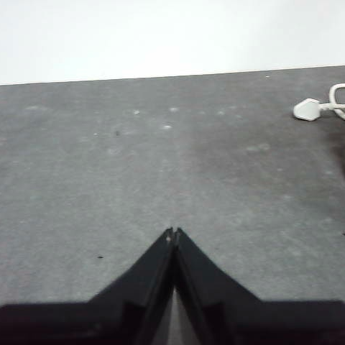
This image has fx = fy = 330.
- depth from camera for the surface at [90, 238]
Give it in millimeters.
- The depth is 297 mm.
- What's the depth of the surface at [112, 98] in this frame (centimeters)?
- Depth: 61.5 cm.
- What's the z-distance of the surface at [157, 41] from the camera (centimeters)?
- The surface at [157, 41] sits about 69.1 cm away.
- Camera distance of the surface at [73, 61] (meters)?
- 0.692 m or so.
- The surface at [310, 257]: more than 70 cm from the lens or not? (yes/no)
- no
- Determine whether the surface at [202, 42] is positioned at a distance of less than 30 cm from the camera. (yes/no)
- no
